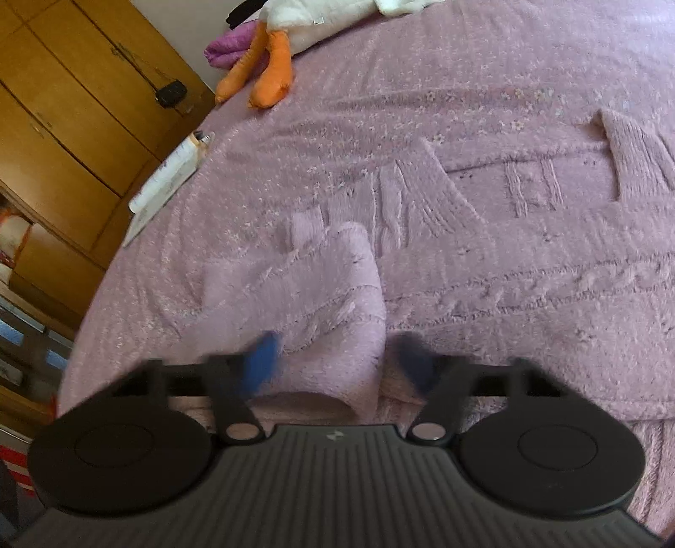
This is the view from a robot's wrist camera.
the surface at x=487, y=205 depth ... 0.182 m
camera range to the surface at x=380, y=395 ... 0.156 m
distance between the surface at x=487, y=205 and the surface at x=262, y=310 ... 0.168 m
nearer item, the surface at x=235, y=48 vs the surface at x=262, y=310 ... the surface at x=262, y=310
